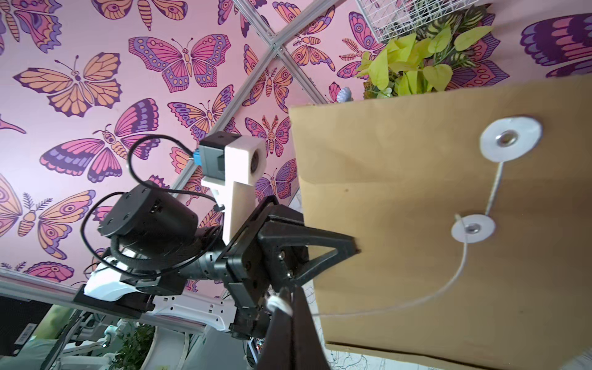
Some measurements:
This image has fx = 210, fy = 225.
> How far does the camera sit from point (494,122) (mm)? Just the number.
106
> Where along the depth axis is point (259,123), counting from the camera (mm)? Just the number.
838
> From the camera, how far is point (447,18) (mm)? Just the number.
351
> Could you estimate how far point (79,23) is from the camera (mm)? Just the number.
551
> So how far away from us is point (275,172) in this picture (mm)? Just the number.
916
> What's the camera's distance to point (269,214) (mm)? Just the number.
198
